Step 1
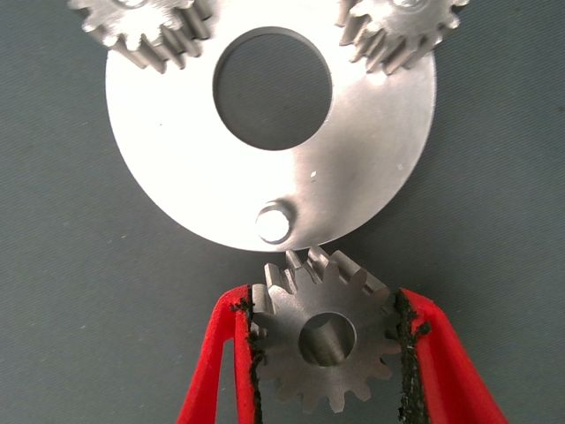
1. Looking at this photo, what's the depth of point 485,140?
approximately 15.3 cm
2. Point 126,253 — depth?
approximately 15.3 cm
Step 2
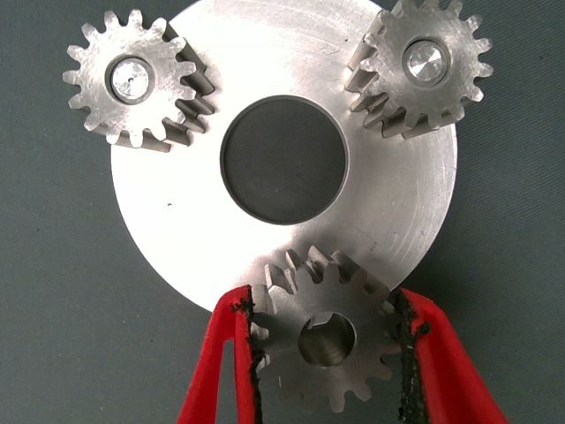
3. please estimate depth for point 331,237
approximately 14.0 cm
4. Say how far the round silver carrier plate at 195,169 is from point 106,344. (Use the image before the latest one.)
approximately 9.2 cm
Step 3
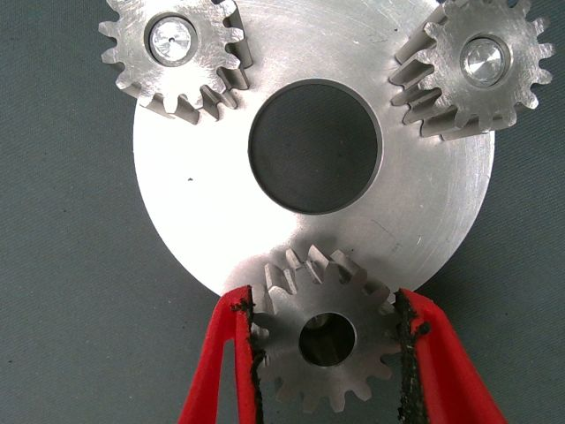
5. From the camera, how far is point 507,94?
approximately 10.1 cm
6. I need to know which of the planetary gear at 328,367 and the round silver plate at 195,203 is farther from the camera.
the round silver plate
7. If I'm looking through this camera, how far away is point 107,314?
approximately 13.8 cm
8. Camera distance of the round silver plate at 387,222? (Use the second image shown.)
approximately 14.0 cm
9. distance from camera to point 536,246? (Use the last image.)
approximately 14.0 cm
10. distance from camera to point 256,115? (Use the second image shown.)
approximately 13.8 cm
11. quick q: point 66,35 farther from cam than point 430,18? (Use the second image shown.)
yes
